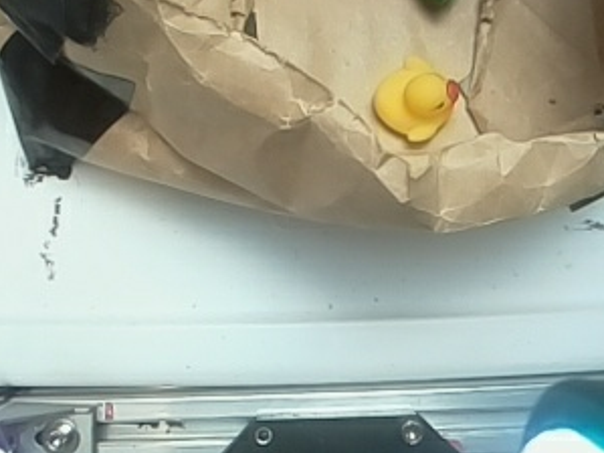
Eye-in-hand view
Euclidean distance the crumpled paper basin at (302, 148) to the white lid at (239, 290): 12 cm
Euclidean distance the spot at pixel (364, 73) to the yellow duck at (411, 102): 3 cm
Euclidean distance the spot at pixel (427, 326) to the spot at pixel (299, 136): 14 cm
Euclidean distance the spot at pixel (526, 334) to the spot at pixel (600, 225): 6 cm
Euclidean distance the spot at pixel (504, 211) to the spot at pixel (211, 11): 17 cm
